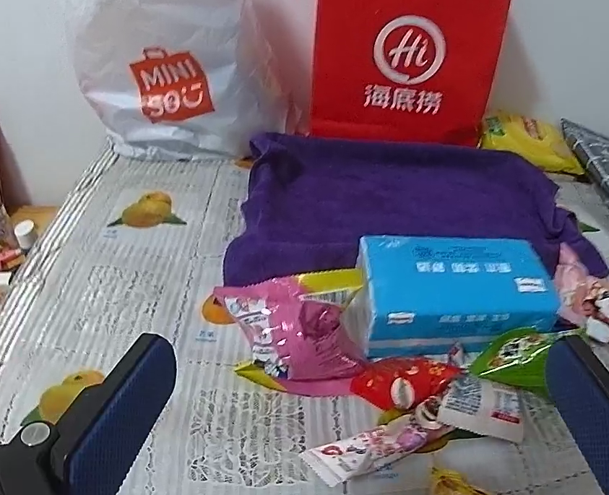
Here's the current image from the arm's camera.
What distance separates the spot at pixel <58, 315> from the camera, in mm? About 346 mm.
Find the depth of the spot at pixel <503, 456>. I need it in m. About 0.260 m.
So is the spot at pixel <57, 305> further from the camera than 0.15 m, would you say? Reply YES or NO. YES.
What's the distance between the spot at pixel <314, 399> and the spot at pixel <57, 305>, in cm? About 24.0 cm.
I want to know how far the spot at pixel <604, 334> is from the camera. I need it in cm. About 31.0 cm.
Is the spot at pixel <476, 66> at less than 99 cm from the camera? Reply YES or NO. YES.
